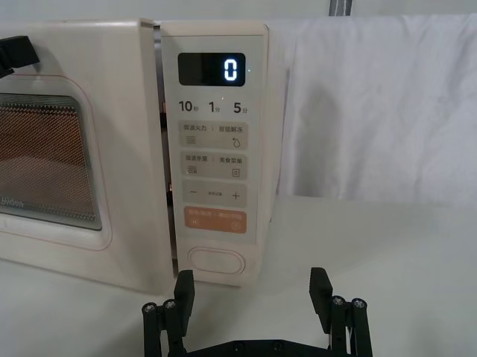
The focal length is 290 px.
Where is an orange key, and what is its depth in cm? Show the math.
Location: (215, 217)
Edge pixels: (185, 216), (246, 223)
Size in the image = sqrt((246 - 185)^2 + (223 - 216)^2) = 61 px
Actual size: about 5.8 cm
Distance = focal length * actual size / size in the image = 290 * 5.8 / 61 = 27.6 cm
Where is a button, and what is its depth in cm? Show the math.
Location: (217, 262)
Edge pixels: (188, 257), (244, 263)
Size in the image = sqrt((244 - 188)^2 + (263 - 257)^2) = 56 px
Actual size: about 5.7 cm
Distance = focal length * actual size / size in the image = 290 * 5.7 / 56 = 29.5 cm
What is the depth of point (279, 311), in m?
0.286
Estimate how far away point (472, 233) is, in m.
0.421
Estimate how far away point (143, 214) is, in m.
0.260
